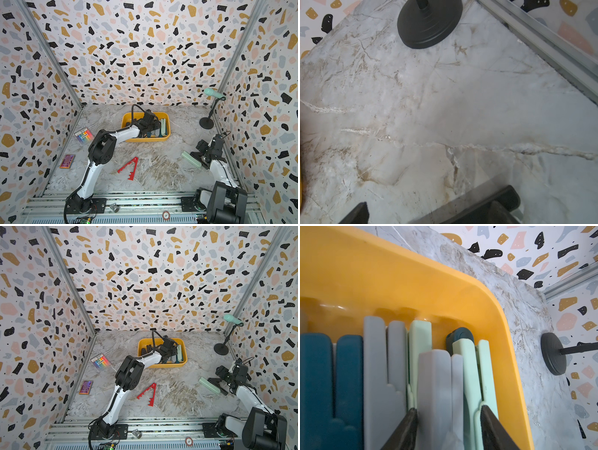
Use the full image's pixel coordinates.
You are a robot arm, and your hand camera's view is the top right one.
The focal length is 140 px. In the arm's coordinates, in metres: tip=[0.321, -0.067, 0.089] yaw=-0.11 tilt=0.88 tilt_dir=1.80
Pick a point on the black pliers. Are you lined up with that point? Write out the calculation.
Black pliers: pixel (460, 218)
Where the gripper would land, going straight down: (454, 199)
Error right in the picture ≈ 0.008 m
Error up in the picture ≈ -0.013 m
Picture right, in the arm's axes = (cos(yaw), sin(yaw)) = (cos(-0.11), sin(-0.11)) = (0.994, -0.110)
Picture up, in the arm's axes = (-sin(yaw), cos(yaw)) = (0.110, 0.994)
Move = error right × picture right + error up × picture up = 0.008 × (0.994, -0.110) + (-0.013) × (0.110, 0.994) = (0.007, -0.014) m
Target = tip + move = (0.321, -0.067) + (0.007, -0.014) = (0.328, -0.081) m
Length of the move = √(0.007² + (-0.014)²) = 0.016 m
Lined up (within 0.02 m)? 0.016 < 0.02, so yes
